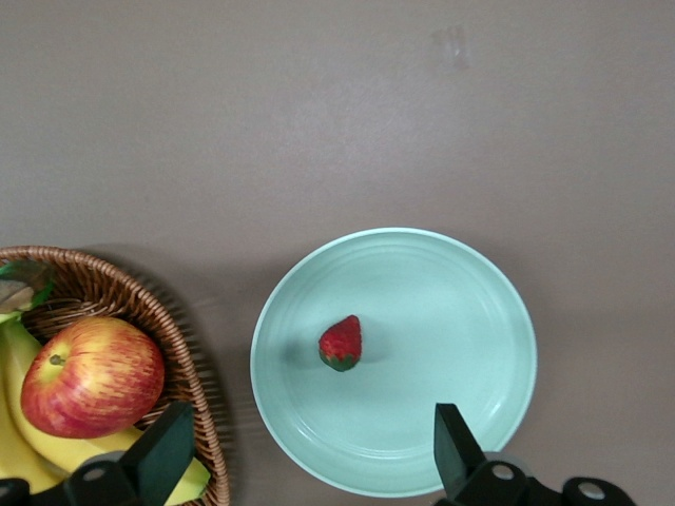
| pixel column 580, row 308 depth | 30 centimeters |
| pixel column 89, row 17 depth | 27 centimeters |
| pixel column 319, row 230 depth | 29 centimeters |
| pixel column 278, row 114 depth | 28 centimeters |
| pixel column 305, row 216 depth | 29 centimeters |
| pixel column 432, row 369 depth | 30 centimeters |
